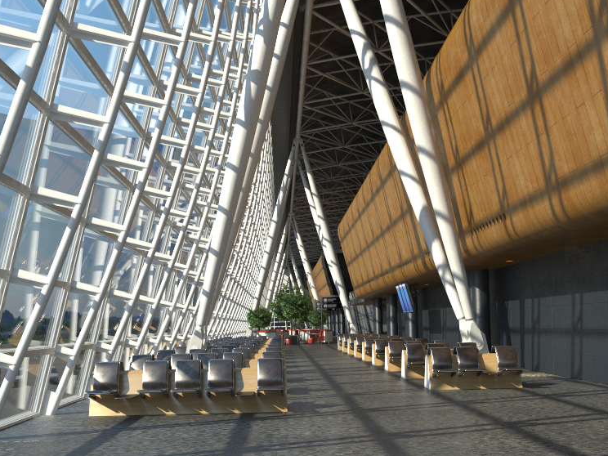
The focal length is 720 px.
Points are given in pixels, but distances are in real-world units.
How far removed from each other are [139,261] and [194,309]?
832cm

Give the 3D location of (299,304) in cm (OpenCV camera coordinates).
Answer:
(-32, 547, 5133)

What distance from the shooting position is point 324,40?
38.3m

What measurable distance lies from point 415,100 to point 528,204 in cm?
541

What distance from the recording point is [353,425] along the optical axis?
9.82m

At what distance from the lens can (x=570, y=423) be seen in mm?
9633

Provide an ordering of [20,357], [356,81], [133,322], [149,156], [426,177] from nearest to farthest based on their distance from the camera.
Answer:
[20,357]
[149,156]
[133,322]
[426,177]
[356,81]

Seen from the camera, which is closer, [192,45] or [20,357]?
[20,357]

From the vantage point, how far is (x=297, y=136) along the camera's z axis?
5124cm

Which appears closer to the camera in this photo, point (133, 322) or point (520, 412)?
point (520, 412)

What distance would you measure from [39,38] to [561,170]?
9088mm

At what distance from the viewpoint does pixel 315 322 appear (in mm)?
60995

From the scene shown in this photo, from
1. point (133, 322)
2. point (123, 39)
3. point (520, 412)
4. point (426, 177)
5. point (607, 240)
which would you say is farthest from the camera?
point (426, 177)

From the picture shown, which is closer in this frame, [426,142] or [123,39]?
[123,39]

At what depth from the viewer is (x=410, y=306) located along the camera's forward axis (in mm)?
30400

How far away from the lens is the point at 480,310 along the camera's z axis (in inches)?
897

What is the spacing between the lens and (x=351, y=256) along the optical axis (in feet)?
147

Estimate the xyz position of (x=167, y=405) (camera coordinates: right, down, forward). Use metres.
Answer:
(-2.24, 2.90, 11.49)

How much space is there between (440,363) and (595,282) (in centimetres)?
396

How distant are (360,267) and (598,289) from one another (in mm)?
26387

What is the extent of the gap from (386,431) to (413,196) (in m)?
13.2

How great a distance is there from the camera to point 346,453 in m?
7.68

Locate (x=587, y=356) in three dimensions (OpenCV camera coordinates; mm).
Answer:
(6344, 2887, 16206)
